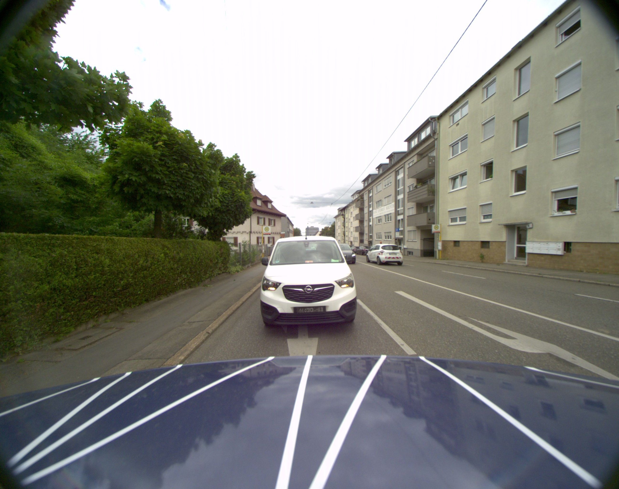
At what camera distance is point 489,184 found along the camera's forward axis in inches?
594

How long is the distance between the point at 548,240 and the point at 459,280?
665 cm

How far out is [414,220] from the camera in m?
23.6

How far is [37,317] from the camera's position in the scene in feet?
9.91

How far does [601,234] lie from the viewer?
9.45 m

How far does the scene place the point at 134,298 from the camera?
4734mm

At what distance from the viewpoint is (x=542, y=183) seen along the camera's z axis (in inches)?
464

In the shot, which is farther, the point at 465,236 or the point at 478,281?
the point at 465,236

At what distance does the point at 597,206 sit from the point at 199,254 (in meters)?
16.8

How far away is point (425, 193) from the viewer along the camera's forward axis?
21363mm

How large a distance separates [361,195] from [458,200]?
1275 inches

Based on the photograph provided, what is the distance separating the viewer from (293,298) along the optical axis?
3489 millimetres

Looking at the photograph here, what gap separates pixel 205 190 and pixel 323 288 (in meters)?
4.83

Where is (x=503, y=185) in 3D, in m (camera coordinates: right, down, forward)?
(12.48, -3.96, 14.11)

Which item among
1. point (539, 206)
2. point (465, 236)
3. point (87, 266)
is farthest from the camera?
point (465, 236)

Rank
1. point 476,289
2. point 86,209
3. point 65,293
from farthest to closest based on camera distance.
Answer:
point 86,209 → point 476,289 → point 65,293

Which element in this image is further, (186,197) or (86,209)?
(86,209)

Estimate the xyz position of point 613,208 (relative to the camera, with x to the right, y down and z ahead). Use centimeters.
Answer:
(1268, -160, 911)

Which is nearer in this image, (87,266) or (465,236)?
(87,266)

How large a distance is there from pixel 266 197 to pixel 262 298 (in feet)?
106

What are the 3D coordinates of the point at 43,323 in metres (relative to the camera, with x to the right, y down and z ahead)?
(-3.81, 1.09, 3.10)

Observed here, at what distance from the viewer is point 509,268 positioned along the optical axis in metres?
12.9

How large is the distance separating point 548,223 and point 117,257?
18.0m
